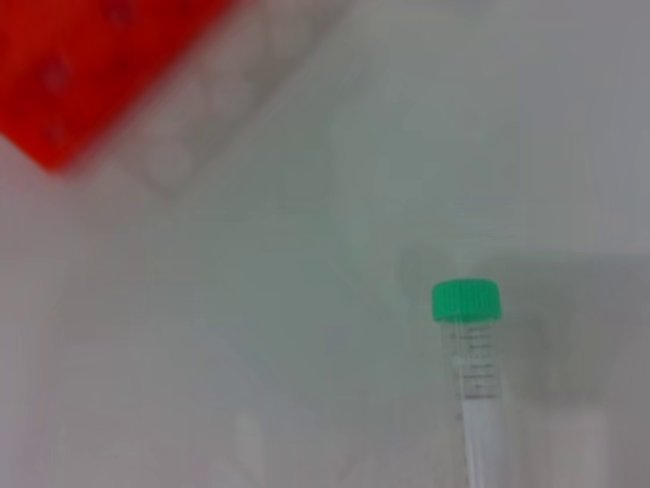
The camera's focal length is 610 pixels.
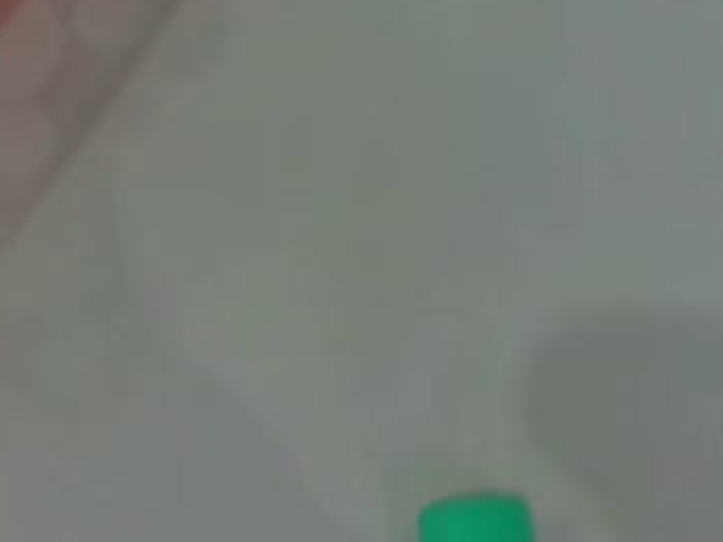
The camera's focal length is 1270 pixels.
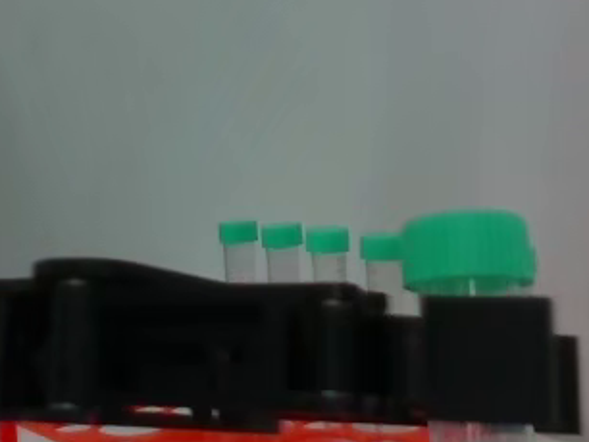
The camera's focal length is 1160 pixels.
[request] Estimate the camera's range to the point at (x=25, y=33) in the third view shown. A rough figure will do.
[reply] Depth: 87 cm.
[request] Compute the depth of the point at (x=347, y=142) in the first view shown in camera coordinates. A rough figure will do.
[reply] 24 cm from the camera.
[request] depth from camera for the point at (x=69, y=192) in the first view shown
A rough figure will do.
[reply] Its depth is about 23 cm.
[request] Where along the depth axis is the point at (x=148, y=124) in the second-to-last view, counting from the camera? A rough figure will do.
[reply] The point at (x=148, y=124) in the second-to-last view sits about 28 cm away.
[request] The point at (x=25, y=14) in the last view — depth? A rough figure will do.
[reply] Its depth is about 87 cm.
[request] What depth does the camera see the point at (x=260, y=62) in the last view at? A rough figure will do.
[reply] It's roughly 73 cm from the lens.
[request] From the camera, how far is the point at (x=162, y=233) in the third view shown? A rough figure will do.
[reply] The point at (x=162, y=233) in the third view shown sits about 81 cm away.
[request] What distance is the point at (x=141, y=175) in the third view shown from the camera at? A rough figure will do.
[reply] Depth: 82 cm.
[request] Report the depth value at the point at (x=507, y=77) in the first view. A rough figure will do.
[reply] It's about 25 cm away.
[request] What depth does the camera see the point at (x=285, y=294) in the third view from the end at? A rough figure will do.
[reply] 22 cm or so.
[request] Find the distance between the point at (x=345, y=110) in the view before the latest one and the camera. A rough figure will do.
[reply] It's roughly 28 cm from the lens.
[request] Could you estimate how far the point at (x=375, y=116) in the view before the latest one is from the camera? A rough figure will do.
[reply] Approximately 28 cm.
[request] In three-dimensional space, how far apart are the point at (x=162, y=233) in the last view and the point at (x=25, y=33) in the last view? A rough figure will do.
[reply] approx 20 cm
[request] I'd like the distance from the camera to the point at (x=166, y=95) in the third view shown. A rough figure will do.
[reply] That's 79 cm.
